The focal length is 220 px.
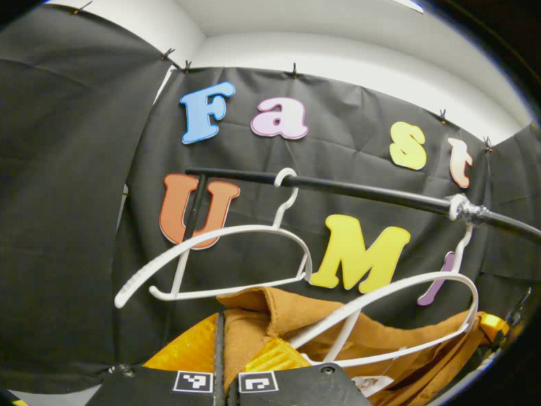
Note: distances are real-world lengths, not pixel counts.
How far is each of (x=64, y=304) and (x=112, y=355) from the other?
44.8 centimetres

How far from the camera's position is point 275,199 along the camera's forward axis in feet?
2.452

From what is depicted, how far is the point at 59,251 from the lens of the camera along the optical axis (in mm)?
464

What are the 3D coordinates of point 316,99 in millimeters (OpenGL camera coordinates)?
(211, 490, -821)

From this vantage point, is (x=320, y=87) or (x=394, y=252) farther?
(x=320, y=87)

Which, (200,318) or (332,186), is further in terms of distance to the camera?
(200,318)

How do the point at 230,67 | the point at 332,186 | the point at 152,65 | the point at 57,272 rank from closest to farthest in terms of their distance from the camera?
1. the point at 332,186
2. the point at 57,272
3. the point at 152,65
4. the point at 230,67

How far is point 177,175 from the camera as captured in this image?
0.789 meters

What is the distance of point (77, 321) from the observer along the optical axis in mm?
474

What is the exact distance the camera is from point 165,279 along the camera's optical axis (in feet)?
2.355

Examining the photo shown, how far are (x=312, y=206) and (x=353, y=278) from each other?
0.310 m

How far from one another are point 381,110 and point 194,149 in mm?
813

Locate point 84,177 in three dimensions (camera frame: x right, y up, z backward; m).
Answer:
(-0.628, 0.117, -0.556)

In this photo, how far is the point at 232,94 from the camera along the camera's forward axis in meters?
0.831

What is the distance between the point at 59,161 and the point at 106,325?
0.781 metres

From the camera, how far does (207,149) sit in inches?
31.90

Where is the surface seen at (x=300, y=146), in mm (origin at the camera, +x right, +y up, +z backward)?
(115, 236, -787)

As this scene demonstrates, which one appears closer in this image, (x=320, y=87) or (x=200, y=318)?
(x=200, y=318)

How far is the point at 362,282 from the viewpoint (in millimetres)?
661

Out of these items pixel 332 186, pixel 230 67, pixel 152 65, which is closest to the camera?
pixel 332 186

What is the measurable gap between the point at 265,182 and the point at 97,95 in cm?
77.2

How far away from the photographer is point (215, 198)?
0.752 meters

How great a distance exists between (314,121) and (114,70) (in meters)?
0.837
